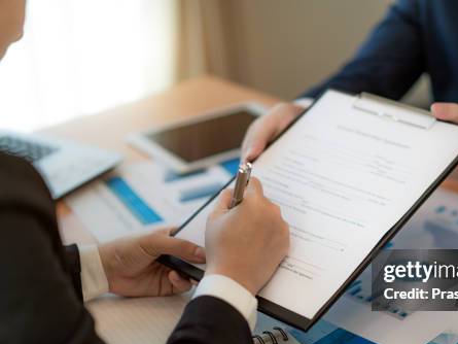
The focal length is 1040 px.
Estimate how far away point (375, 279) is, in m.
1.042
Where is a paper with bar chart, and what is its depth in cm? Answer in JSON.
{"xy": [144, 198], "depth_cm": 123.0}
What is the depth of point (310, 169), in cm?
104.7
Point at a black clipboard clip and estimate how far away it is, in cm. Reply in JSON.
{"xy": [394, 110], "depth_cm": 107.1}
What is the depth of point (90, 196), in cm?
124.1
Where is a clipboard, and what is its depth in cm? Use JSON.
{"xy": [378, 111], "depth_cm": 107.8}
